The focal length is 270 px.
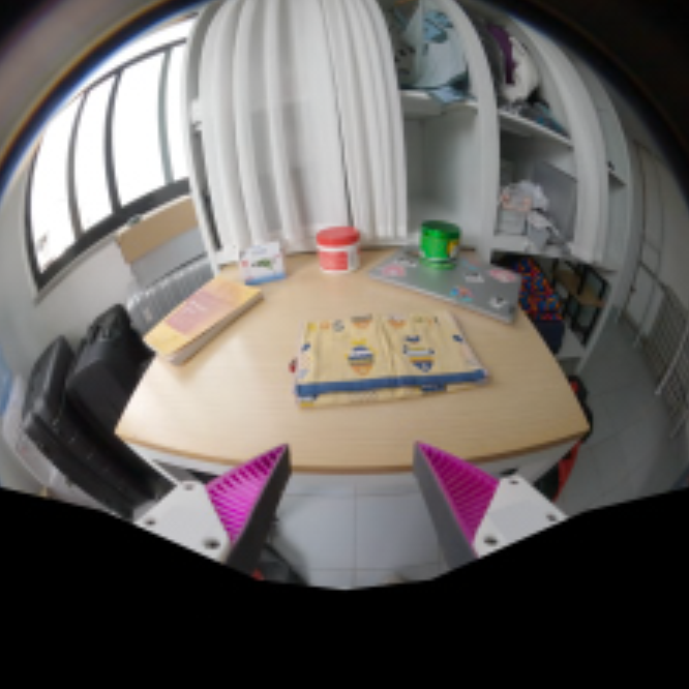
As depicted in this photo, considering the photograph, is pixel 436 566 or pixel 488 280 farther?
pixel 436 566

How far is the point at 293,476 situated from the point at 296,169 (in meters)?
0.63

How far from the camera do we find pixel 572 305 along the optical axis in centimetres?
136.1

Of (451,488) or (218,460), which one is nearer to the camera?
(451,488)

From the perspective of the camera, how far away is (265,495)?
0.332 feet

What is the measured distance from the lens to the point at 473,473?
105 millimetres

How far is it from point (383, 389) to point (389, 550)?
2.449 feet

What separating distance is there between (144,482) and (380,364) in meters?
1.28

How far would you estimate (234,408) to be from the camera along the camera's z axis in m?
0.33

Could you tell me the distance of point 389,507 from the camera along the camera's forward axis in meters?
0.84

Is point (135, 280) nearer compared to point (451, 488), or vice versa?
point (451, 488)

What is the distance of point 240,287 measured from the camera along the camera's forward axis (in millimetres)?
549

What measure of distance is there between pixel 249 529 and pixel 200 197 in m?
0.78

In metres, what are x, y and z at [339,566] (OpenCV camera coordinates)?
(-0.016, 0.739, 0.671)

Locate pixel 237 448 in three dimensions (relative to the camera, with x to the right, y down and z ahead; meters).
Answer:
(-0.126, 0.123, 0.287)

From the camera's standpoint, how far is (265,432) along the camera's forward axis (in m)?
0.30

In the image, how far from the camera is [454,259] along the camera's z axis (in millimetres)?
542

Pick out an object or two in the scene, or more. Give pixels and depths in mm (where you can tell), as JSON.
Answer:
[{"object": "green container", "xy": [439, 240], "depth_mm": 513}, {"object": "red container", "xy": [336, 246], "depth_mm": 551}, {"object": "black chair", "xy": [91, 386]}, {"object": "light wooden table", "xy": [370, 426], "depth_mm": 300}, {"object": "white curtain", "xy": [293, 122], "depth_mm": 468}]
